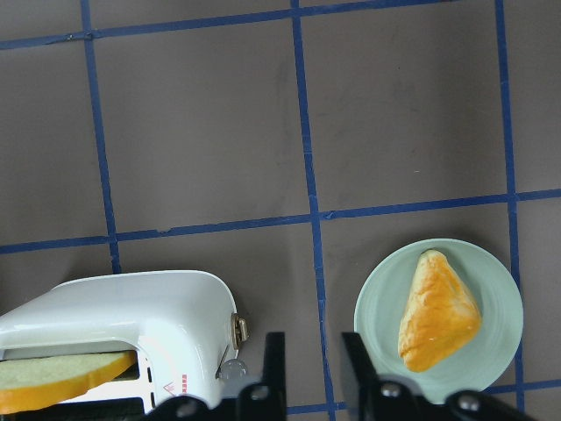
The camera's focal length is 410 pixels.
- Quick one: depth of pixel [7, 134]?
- Approx. 0.479 metres
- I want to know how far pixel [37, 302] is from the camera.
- Approx. 0.398 metres
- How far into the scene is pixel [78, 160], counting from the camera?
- Approx. 0.482 metres
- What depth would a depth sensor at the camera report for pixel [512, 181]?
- Approx. 0.488 metres
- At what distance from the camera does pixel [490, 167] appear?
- Approx. 0.487 metres
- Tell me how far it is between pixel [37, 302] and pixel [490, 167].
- Approx. 0.519 metres
